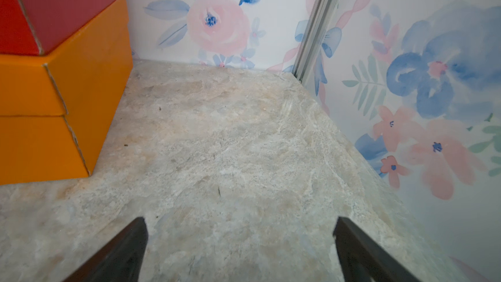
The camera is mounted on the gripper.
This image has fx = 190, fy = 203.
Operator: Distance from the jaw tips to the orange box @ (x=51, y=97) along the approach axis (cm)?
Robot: 6.9 centimetres
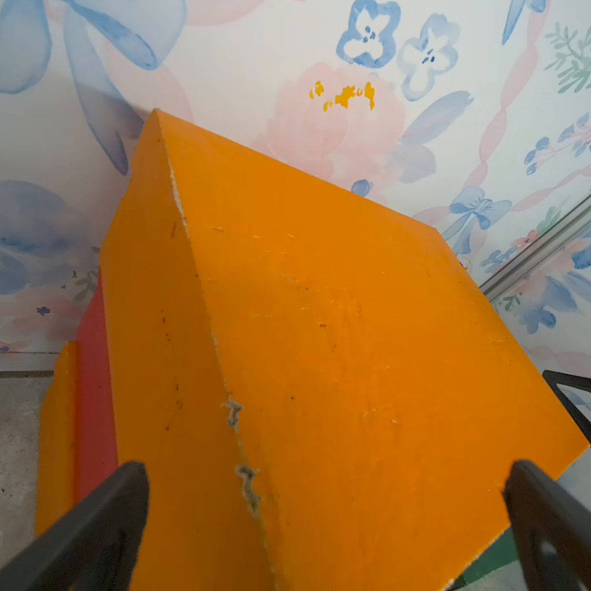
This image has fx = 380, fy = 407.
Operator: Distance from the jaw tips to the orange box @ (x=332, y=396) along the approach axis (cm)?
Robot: 5.9 centimetres
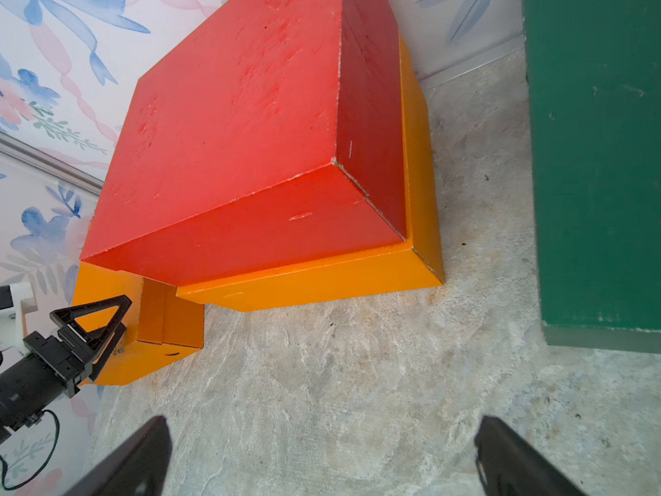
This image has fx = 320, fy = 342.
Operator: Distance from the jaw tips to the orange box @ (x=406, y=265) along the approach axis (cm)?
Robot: 20.2 centimetres
